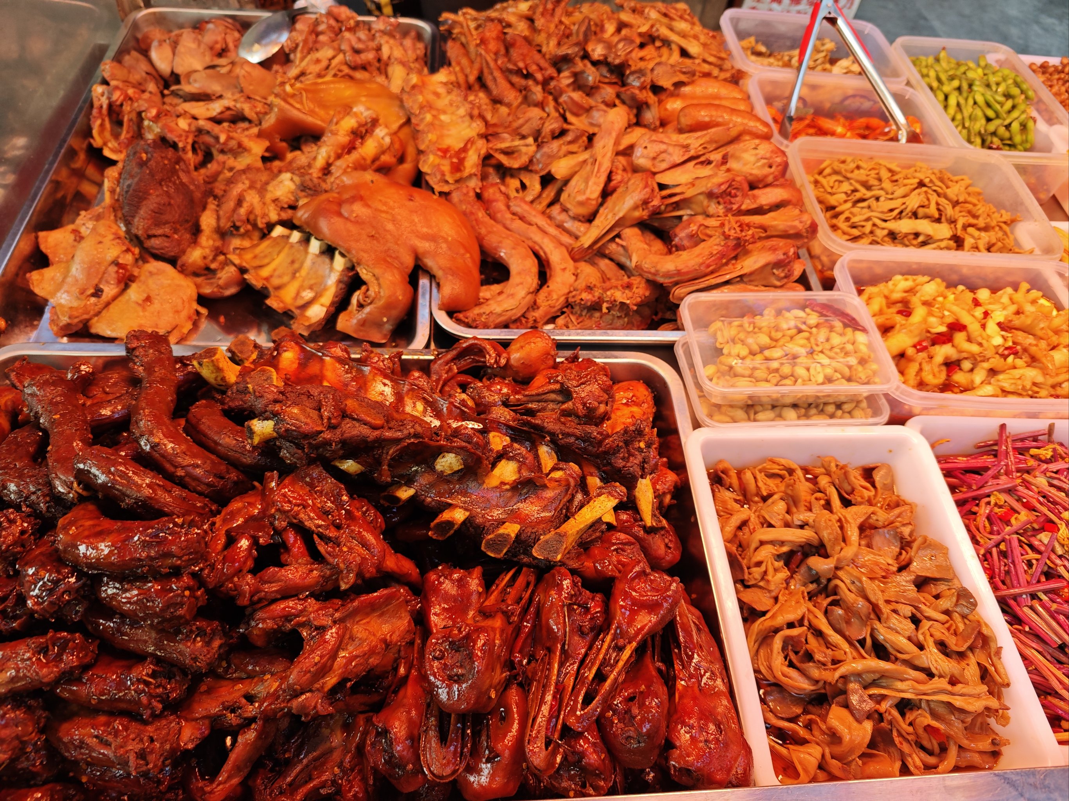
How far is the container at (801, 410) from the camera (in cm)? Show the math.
Edge pixels: (674, 352), (889, 414)
Physical size ≈ 20.6 cm
Size in pixels = sqrt((889 - 674)^2 + (414 - 352)^2) = 224 px
Focal length ≈ 710 px
Depth = focal length * physical size / size in pixels = 710 * 20.6 / 224 = 65.3 cm
